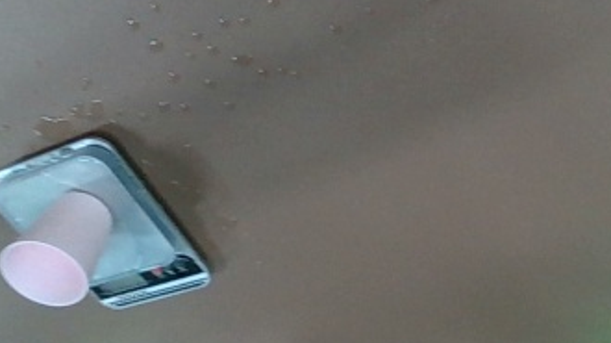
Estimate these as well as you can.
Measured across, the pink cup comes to 0.06 m.
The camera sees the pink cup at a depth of 0.60 m.
